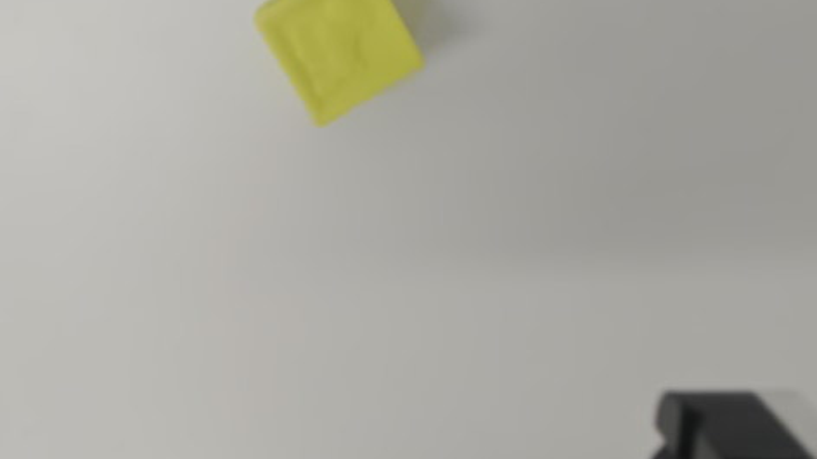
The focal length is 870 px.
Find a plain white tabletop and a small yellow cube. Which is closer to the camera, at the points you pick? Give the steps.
Plain white tabletop: pixel (11, 101), depth ≈ 42.5 cm
Small yellow cube: pixel (340, 35), depth ≈ 36.4 cm
Compare the depths: 36.4 < 42.5
Closer: small yellow cube
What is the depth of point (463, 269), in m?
0.445
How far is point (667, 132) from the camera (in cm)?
42.5
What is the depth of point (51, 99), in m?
0.424
